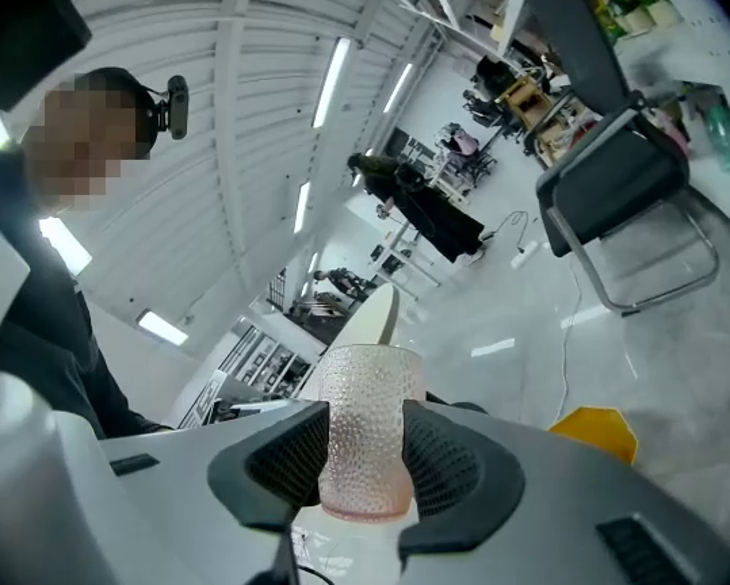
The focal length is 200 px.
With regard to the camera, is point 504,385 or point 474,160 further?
point 474,160

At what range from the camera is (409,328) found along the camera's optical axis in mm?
2497

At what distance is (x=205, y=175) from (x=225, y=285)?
231.8 centimetres

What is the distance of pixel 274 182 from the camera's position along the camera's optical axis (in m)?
3.103

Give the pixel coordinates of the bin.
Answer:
(592,431)

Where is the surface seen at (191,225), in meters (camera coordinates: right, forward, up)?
(-2.177, 2.067, 0.862)

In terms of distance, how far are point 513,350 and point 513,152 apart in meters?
3.492

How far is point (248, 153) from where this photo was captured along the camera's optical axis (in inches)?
85.94

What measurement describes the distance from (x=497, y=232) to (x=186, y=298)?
4260mm

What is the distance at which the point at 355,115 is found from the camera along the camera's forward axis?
3669 mm

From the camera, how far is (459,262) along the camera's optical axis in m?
2.310

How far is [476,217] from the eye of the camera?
2.588 m

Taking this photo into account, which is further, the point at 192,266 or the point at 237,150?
the point at 192,266

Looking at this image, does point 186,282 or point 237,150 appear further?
point 186,282

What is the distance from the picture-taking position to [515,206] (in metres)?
1.720

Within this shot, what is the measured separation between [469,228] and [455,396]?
1.479 meters

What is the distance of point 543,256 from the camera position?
104.1 centimetres

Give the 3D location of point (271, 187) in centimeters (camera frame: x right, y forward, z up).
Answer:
(-159.0, 312.6, 180.4)
